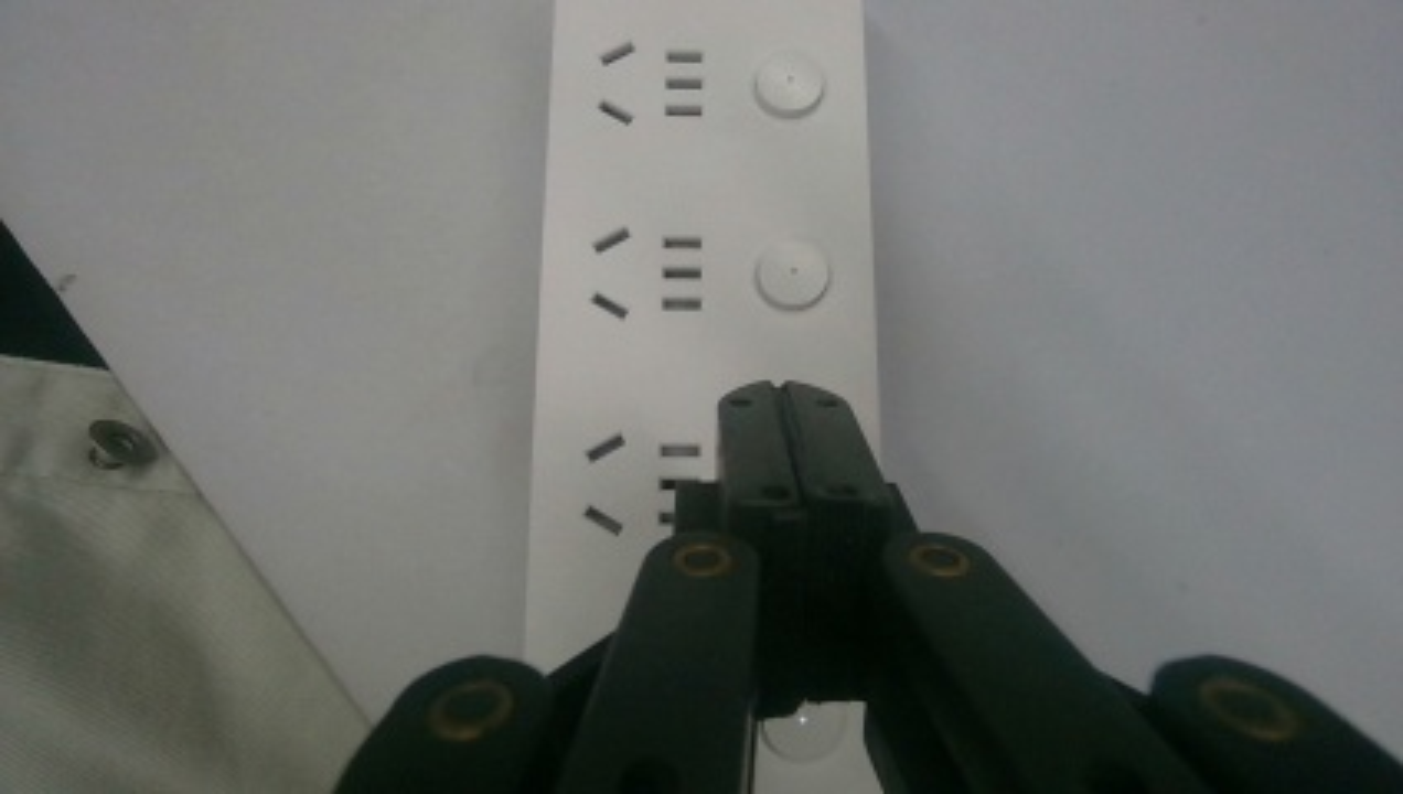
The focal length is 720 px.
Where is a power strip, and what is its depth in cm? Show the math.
Position in the image: (709, 200)
Opposite edges: (541, 328), (875, 340)
Apparent size = √((875 − 541)² + (340 − 328)²) = 334 px
Physical size ≈ 6.6 cm
Distance from the camera = focal length × physical size ÷ apparent size = 720 × 6.6 ÷ 334 = 14.2 cm
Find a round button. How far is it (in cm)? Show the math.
Position in the image: (792, 272)
Opposite edges: (756, 276), (828, 276)
Apparent size = 828 − 756 = 72 px
Physical size ≈ 1.5 cm
Distance from the camera = focal length × physical size ÷ apparent size = 720 × 1.5 ÷ 72 = 15.0 cm
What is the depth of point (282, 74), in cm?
18.3
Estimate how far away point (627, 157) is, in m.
0.15
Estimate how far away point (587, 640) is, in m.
0.13
